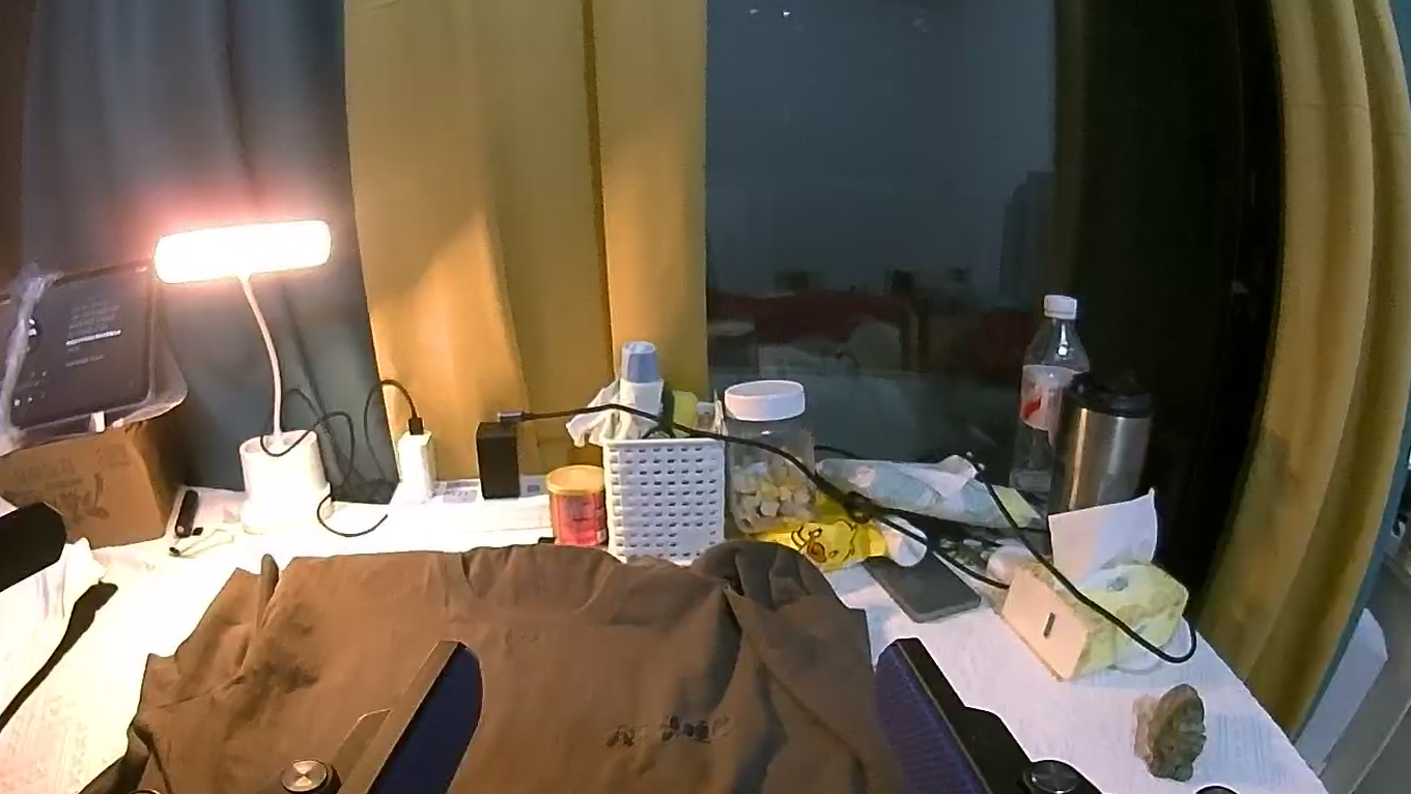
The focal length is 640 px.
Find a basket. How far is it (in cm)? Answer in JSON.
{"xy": [665, 487], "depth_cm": 49.4}
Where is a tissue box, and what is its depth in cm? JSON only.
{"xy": [1062, 632], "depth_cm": 36.0}
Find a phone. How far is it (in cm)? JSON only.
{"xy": [930, 591], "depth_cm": 46.2}
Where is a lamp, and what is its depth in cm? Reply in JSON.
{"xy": [284, 478], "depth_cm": 57.3}
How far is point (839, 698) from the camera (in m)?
0.350
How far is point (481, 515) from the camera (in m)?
0.571
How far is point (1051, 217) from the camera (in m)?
0.791
